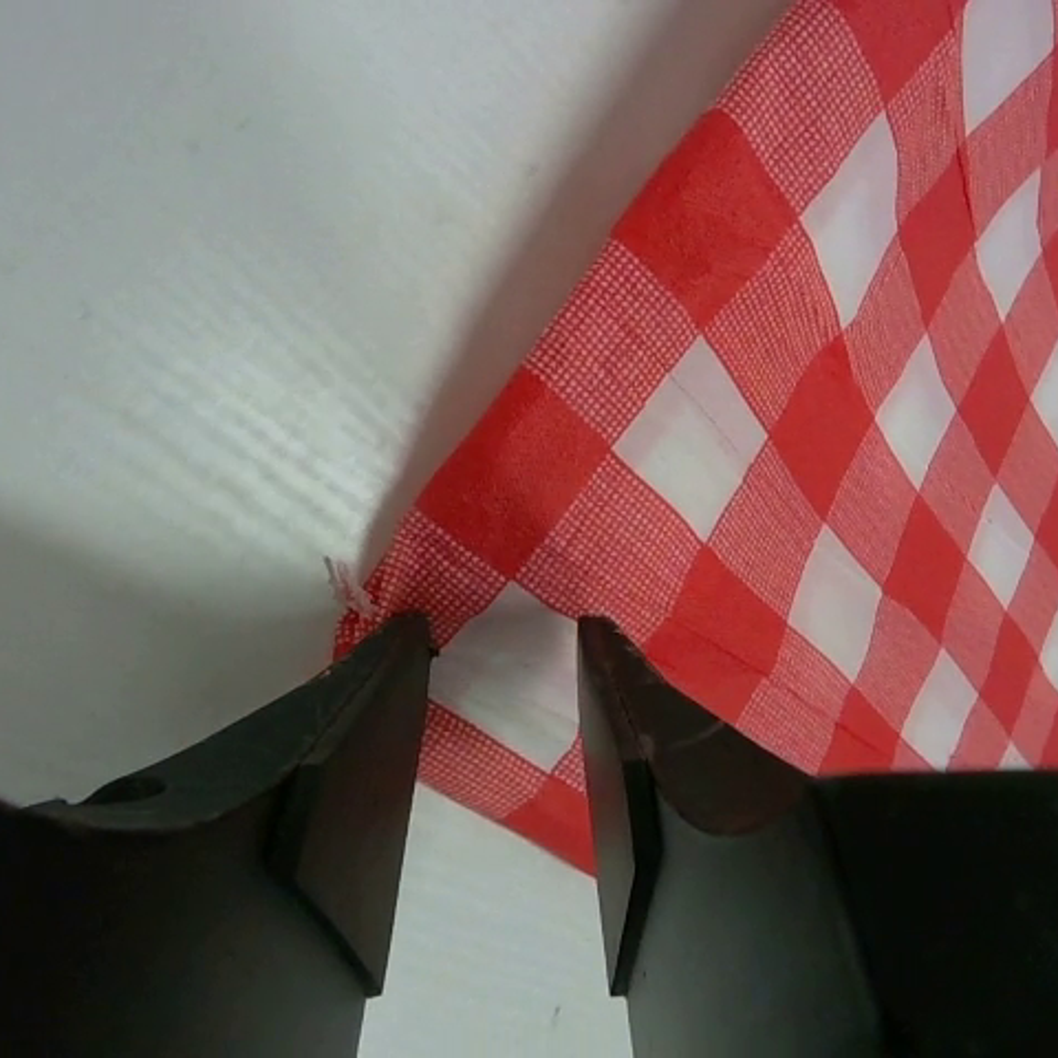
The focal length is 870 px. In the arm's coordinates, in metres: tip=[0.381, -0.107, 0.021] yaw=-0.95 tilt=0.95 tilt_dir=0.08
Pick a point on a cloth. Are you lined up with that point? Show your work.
Cloth: at (876, 428)
Where the gripper would land if lowered straight down: (485, 626)
Offset right in the image ≈ 0.109 m
Offset up in the image ≈ 0.035 m
Image right, in the arm's axes = (cos(yaw), sin(yaw)) = (cos(-0.95), sin(-0.95)) = (0.582, -0.813)
Image up, in the arm's axes = (-sin(yaw), cos(yaw)) = (0.813, 0.582)
Move = offset right × image right + offset up × image up = 0.109 × (0.582, -0.813) + 0.035 × (0.813, 0.582) = (0.092, -0.068) m
Target = tip + move = (0.381, -0.107) + (0.092, -0.068) = (0.473, -0.175) m
Length of the move = √(0.092² + (-0.068)²) = 0.114 m
Lined up (within 0.02 m)? 0.114 ≥ 0.02, so no
